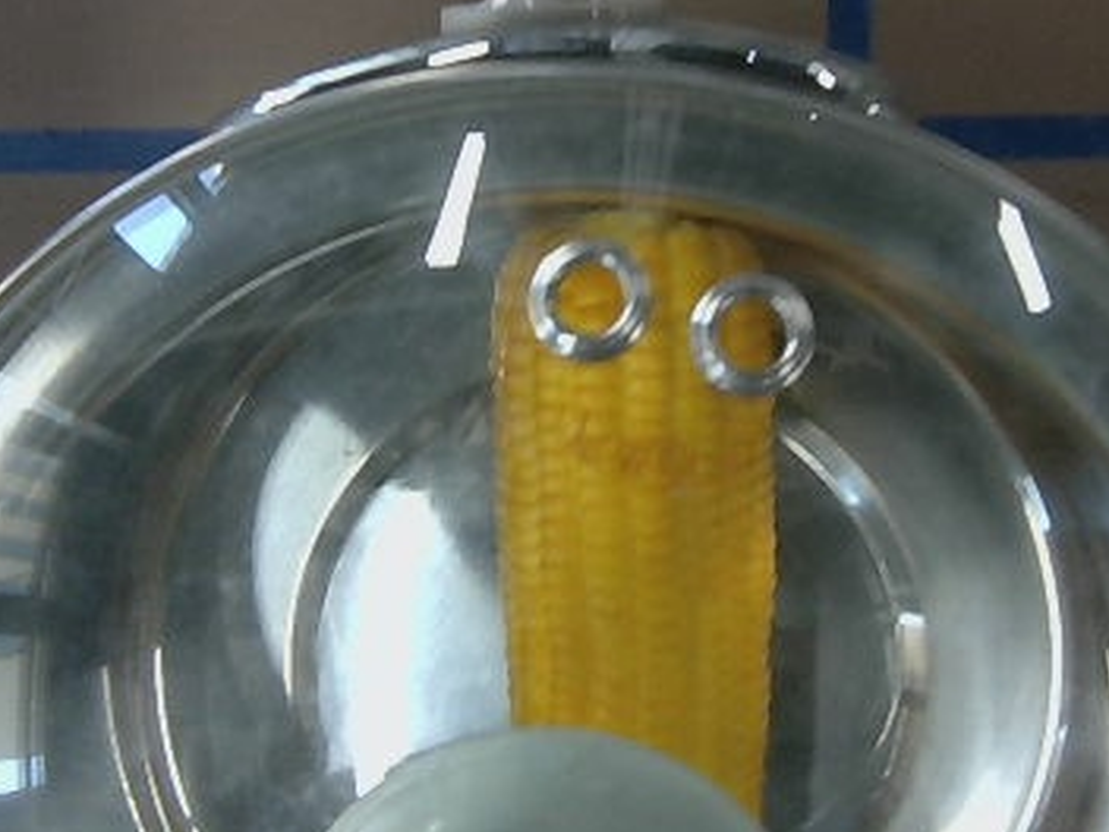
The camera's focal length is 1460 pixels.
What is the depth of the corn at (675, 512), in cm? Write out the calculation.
True span: about 4.9 cm
Endpoints: (499, 512), (773, 512)
Span in the image = 773 - 499 = 274 px
Distance = focal length * true span / span in the image = 1460 * 4.9 / 274 = 26.1 cm
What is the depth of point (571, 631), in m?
0.254
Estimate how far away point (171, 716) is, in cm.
28.1
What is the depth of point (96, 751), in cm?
26.4
